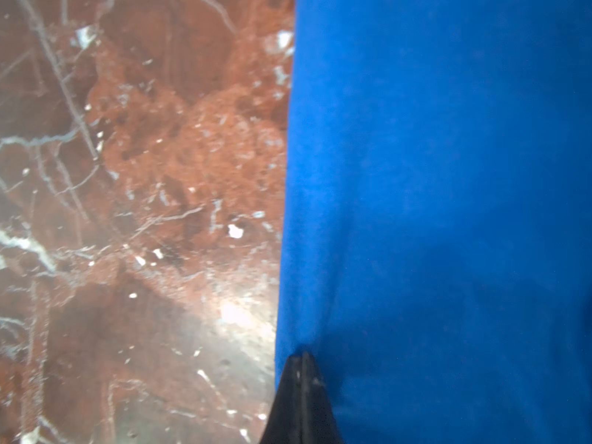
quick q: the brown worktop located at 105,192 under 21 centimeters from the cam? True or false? true
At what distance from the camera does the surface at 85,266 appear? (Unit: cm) Depth: 13.3 centimeters.
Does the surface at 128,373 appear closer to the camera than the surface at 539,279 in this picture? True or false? false
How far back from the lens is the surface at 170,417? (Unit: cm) The surface at 170,417 sits about 11.9 centimeters away.
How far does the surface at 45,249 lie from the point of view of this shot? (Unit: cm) Around 14.2 centimeters.
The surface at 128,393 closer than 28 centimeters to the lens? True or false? true
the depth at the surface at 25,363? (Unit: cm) 15.0 centimeters.
